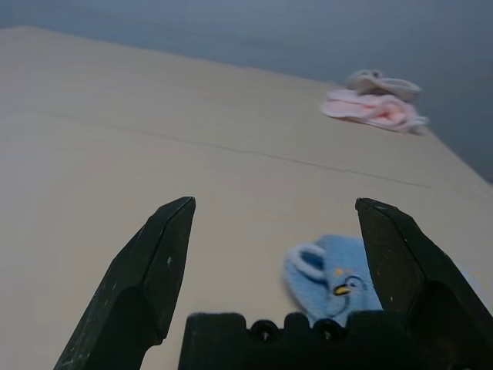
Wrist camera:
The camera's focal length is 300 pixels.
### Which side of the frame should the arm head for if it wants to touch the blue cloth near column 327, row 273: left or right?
right

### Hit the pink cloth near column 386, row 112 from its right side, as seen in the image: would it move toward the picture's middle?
yes

